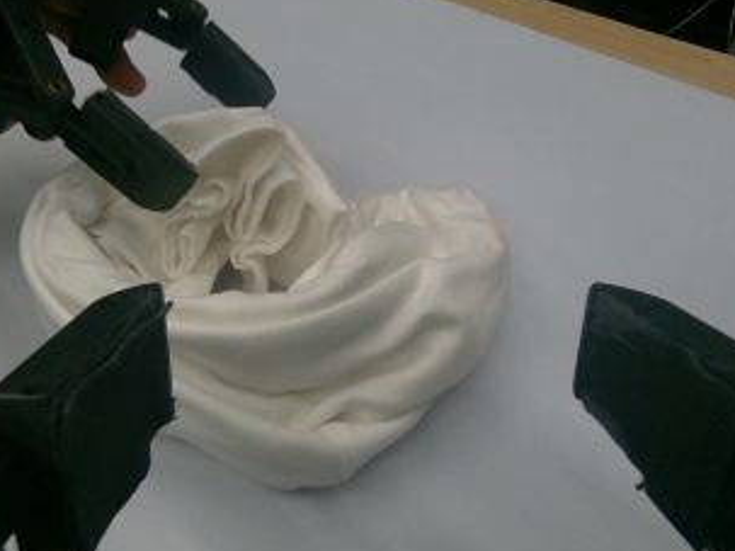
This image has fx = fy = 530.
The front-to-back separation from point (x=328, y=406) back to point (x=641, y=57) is 0.239 m.
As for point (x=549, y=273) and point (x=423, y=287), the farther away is point (x=549, y=273).
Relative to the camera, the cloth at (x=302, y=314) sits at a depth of 0.159 m.
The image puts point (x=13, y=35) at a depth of 0.147 m.
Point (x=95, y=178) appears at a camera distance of 0.185 m.
